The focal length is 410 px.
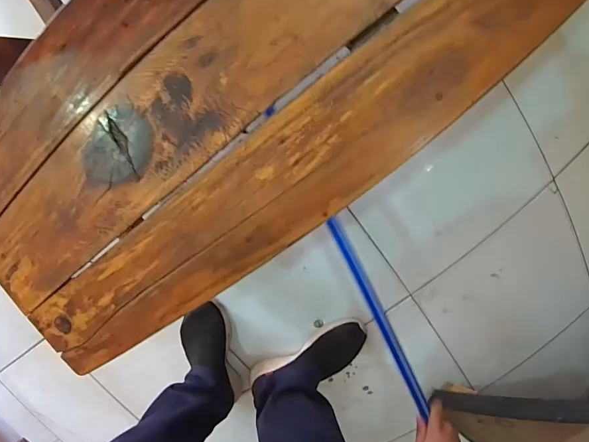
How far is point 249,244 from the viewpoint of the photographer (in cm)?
36.6

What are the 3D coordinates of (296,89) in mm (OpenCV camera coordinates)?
(3, -106, 320)

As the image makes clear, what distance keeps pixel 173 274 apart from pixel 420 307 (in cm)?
64.2

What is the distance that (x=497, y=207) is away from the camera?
78.3 centimetres

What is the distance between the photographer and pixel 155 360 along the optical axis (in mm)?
882

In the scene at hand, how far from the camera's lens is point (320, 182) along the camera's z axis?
13.61 inches

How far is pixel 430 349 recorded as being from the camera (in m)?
0.907

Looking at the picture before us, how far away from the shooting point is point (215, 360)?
84.6 cm

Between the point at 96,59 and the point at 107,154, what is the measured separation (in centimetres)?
8.9

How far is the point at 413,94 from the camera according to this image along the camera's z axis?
319mm

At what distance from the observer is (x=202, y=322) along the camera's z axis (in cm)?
83.2

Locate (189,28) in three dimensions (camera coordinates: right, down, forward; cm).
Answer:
(-8.3, -16.0, 30.3)

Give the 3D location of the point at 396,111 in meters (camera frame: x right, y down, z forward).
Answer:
(0.087, -0.088, 0.325)

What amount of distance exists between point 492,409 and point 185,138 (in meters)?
0.870

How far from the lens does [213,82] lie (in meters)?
0.318

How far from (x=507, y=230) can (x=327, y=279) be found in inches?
16.34

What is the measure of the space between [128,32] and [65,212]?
188 millimetres

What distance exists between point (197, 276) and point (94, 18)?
0.258m
